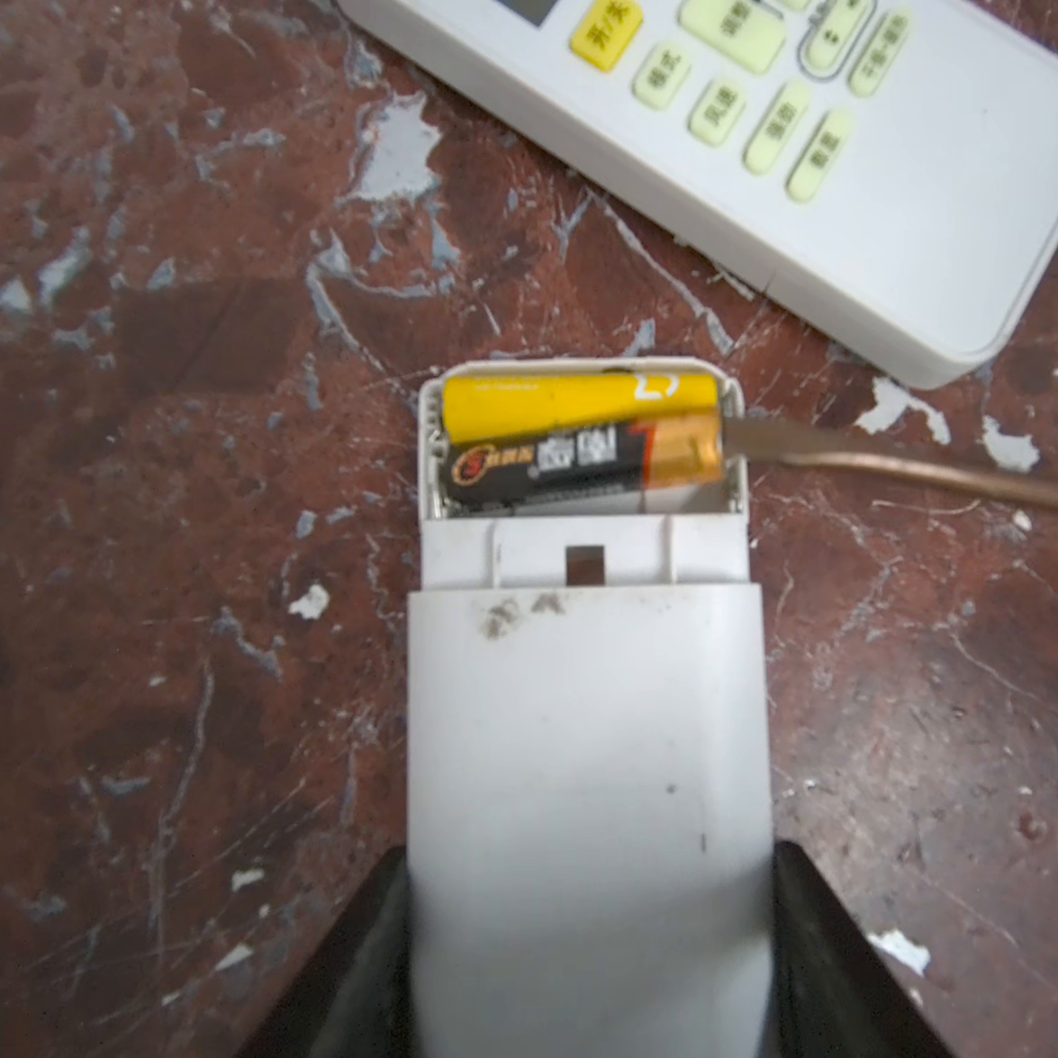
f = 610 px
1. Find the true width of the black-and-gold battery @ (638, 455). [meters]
0.010 m
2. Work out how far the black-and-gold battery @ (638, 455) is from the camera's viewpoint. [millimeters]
94 mm
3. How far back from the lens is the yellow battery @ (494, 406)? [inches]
3.8 in
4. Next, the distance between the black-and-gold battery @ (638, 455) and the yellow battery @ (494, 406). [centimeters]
2.4 cm
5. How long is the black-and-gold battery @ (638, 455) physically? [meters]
0.045 m
